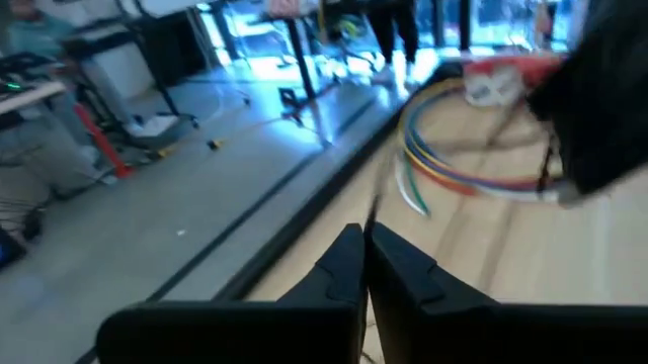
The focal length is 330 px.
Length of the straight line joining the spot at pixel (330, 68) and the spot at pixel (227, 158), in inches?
Close to 62.3 in.
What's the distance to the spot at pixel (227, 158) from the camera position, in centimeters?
Estimated at 249.0 cm.
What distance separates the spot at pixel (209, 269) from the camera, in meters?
Around 1.559 m.
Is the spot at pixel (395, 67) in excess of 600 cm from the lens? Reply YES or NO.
NO
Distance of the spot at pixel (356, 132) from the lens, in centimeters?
I'd say 237.5 cm.
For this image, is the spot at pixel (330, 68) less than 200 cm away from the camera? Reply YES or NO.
NO
